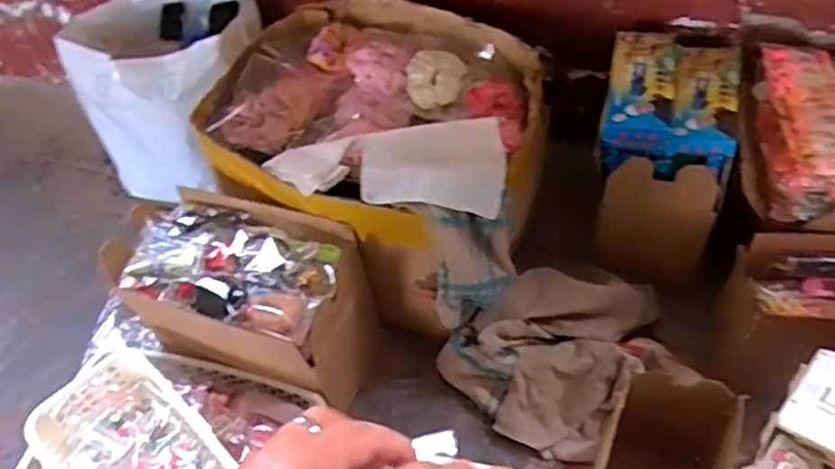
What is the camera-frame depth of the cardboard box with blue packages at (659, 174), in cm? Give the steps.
Opposite edges: (673, 34), (630, 280)
Actual size across the line of sight ~ 31.3 cm
Size in pixels = sqrt((673 - 630)**2 + (280 - 34)**2) = 250 px
Focal length ~ 700 px
Depth = focal length * actual size / size in pixels = 700 * 31.3 / 250 = 87.6 cm
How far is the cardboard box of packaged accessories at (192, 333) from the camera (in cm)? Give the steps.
Opposite edges: (99, 248), (377, 346)
Actual size across the line of sight ~ 33.5 cm
Size in pixels = sqrt((377 - 99)**2 + (346 - 248)**2) = 295 px
Depth = focal length * actual size / size in pixels = 700 * 33.5 / 295 = 79.5 cm
